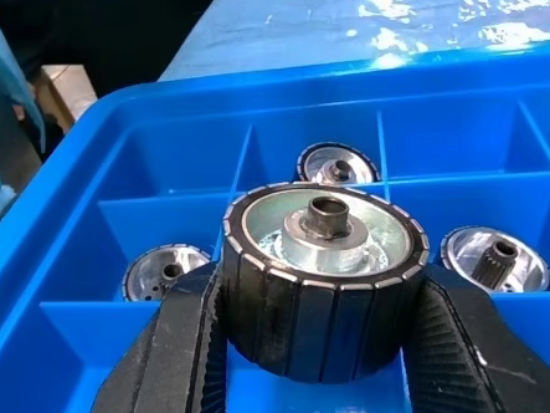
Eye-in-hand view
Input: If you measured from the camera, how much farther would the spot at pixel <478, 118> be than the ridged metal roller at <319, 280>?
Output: 0.115 m
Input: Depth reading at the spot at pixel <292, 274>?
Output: 0.075 m
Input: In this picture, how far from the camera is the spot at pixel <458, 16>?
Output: 0.359 m
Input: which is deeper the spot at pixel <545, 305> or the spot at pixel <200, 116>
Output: the spot at pixel <200, 116>
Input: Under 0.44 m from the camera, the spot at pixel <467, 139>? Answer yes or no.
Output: yes
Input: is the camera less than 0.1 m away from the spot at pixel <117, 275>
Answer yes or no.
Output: no
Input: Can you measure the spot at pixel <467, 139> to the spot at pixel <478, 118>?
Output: 0.009 m
